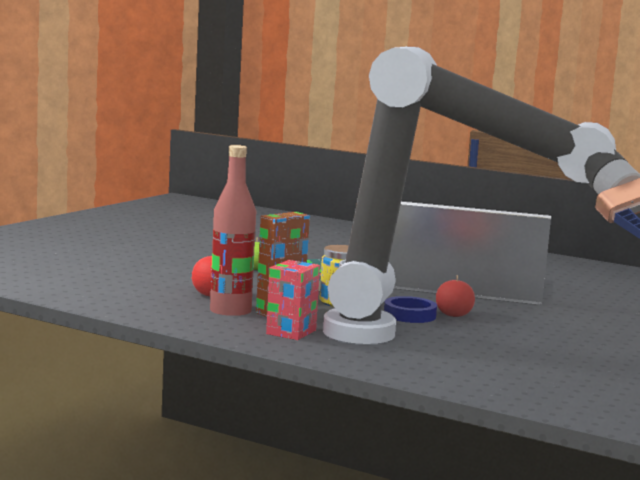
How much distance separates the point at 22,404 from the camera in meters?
3.414

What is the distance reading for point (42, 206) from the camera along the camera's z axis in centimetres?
506.4

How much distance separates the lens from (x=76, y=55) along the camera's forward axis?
4983 millimetres

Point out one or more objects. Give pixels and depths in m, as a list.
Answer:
- box (292, 299): 1.879 m

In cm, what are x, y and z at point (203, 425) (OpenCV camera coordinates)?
(-34.5, 54.9, 331.0)

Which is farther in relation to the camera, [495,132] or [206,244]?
[206,244]

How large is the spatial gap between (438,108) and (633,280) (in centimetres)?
87.2

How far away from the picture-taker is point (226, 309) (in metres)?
2.009

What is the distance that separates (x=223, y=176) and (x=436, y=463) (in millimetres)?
981

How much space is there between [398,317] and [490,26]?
159.55 inches

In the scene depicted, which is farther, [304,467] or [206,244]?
[304,467]

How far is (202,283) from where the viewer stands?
2.097 metres

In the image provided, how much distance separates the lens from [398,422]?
9.814ft

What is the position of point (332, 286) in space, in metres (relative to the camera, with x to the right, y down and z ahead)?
(0.021, 0.078, 1.881)

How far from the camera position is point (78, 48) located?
16.340 ft

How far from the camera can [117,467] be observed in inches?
118.18

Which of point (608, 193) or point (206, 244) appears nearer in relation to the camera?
point (608, 193)

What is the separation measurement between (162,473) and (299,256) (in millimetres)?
1185
